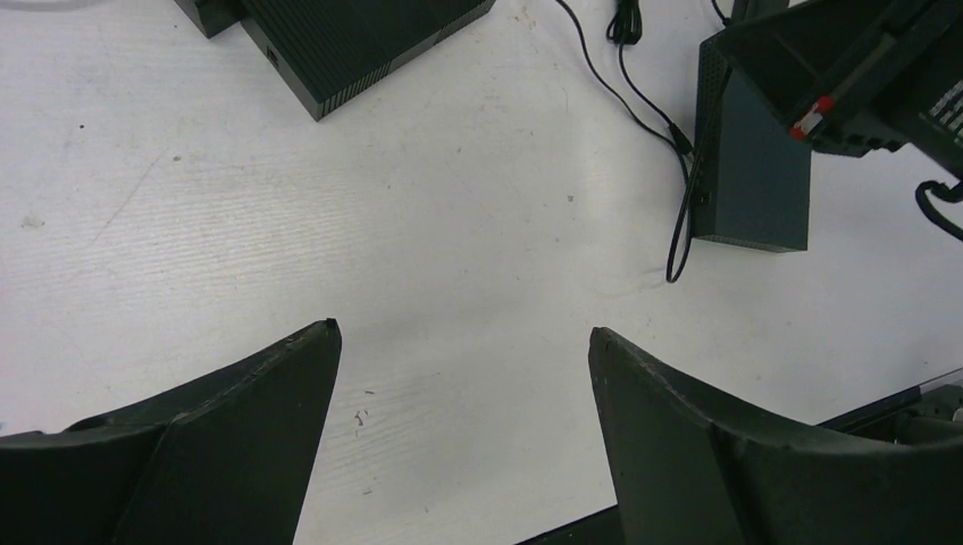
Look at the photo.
(1) In gripper-forward terms, how far away is the red-and-white tag at pixel [809, 117] from the tips, in centimetres?
Solution: About 11.4 centimeters, forward only.
(2) What side-to-side motion aligns the claw with the red-and-white tag at pixel [809, 117], in centimetres?
Solution: Best guess: 15.2 centimeters right.
